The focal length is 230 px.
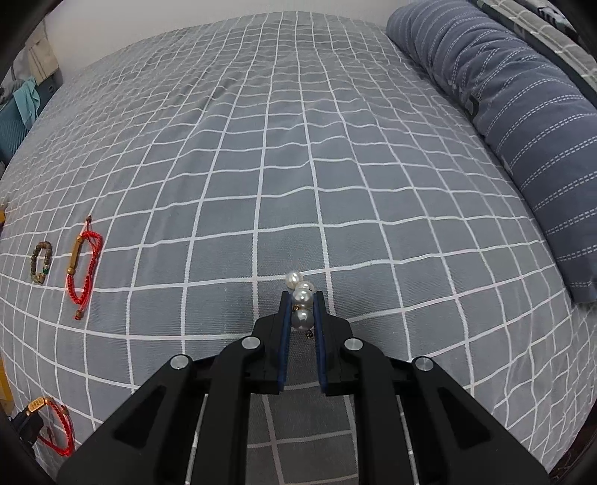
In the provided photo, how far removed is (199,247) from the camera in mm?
158

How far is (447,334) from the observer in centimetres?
13.4

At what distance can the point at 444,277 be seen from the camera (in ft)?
0.512

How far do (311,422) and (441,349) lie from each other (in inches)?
3.96

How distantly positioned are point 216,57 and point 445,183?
1.820ft

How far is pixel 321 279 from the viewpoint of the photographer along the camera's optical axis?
0.153 m

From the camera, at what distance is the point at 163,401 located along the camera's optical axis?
41 millimetres

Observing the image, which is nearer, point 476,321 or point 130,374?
point 130,374

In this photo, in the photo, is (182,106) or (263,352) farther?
(182,106)

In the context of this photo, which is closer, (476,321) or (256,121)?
(476,321)

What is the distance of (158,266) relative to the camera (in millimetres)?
147

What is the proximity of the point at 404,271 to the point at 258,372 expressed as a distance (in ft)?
0.433

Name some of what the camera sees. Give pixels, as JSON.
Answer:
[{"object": "pearl strand", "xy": [301, 299]}]

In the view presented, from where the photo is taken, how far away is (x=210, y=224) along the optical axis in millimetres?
170

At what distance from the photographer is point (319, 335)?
0.080 metres

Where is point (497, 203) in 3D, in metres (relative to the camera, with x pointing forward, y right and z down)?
(0.206, 0.236, -0.049)

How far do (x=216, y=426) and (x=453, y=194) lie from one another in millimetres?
264

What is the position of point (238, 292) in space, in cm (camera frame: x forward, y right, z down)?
(14.4, -4.4, 3.2)
